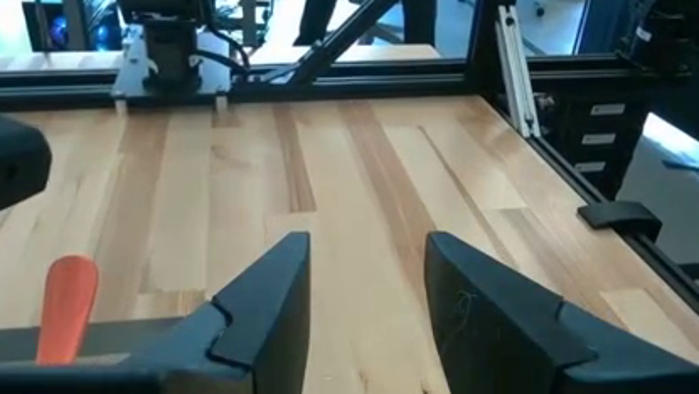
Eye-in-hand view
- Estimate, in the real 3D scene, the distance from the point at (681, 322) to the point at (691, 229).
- about 176.2cm
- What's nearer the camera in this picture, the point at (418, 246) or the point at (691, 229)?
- the point at (418, 246)
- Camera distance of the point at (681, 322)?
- about 36.5cm
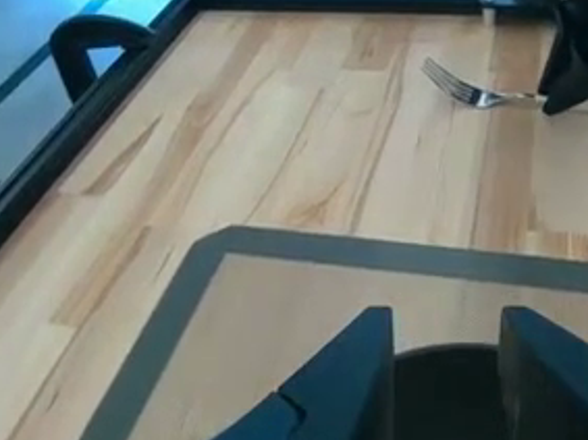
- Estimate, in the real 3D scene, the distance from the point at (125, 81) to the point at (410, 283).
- about 35.1cm
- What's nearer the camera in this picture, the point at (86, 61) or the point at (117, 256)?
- the point at (117, 256)
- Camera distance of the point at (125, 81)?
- about 63.0cm
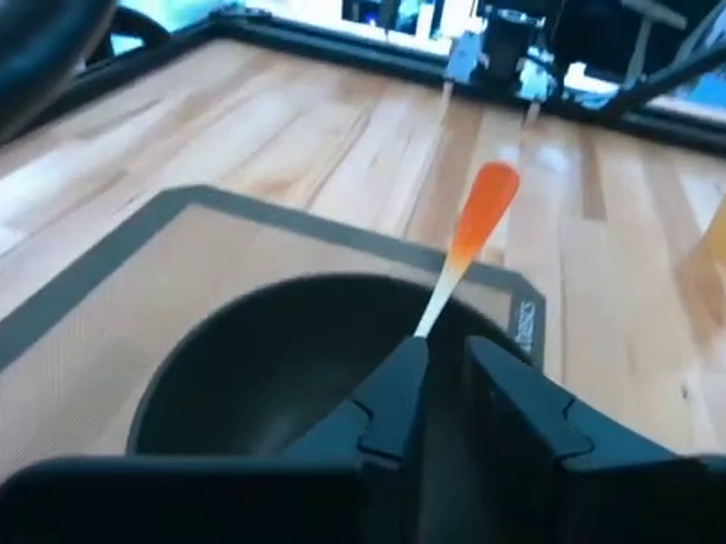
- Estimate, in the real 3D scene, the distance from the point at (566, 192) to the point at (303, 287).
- about 32.0cm
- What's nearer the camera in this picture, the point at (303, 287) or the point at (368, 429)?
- the point at (368, 429)
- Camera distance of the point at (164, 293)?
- about 31.0cm
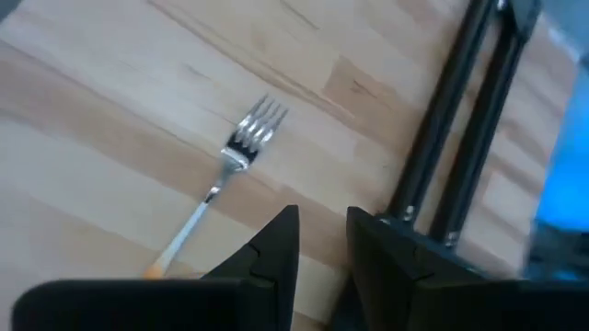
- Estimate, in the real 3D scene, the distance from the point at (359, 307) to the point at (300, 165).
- about 12.4cm
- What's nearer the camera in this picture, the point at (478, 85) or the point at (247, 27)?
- the point at (247, 27)
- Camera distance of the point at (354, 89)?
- about 27.2cm
